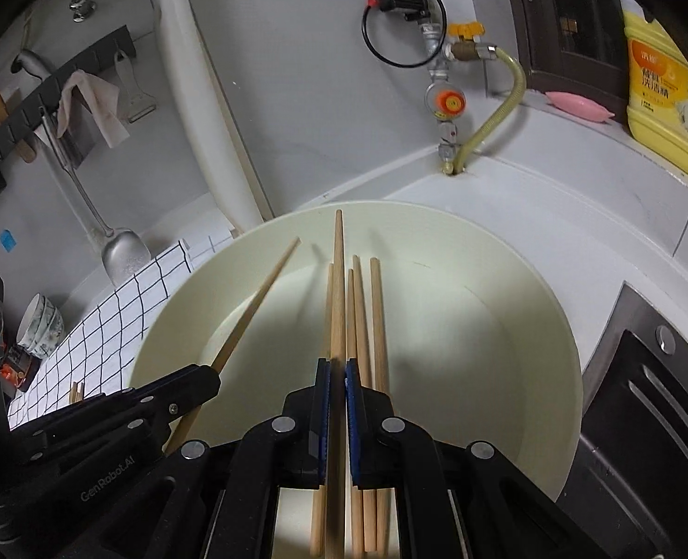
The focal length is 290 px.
Operator: What's the distance from my viewpoint to the spot at x=498, y=143?
Robot: 33.6 cm, roughly.
Operator: What's the distance to the spot at x=537, y=244 from the camera position?
Robot: 27.1 cm.
Operator: Please tell me the depth of the spot at x=117, y=323 as seen from the camera.
Robot: Looks like 32.5 cm.
